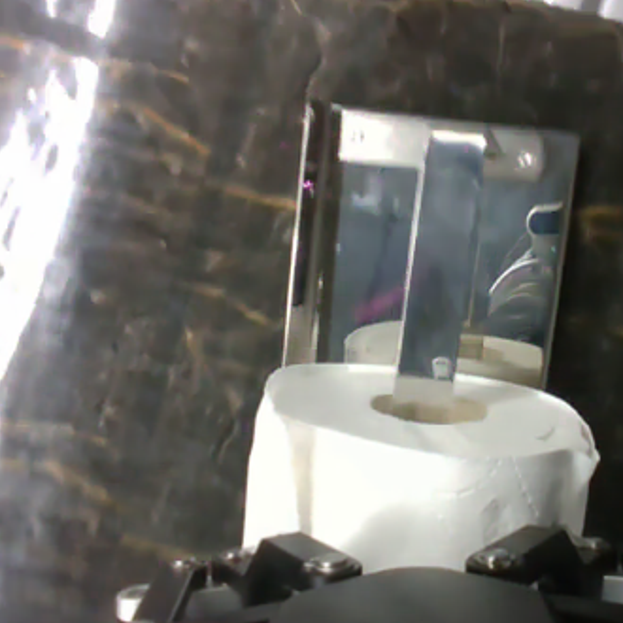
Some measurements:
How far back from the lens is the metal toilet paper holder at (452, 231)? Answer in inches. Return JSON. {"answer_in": 9.8}
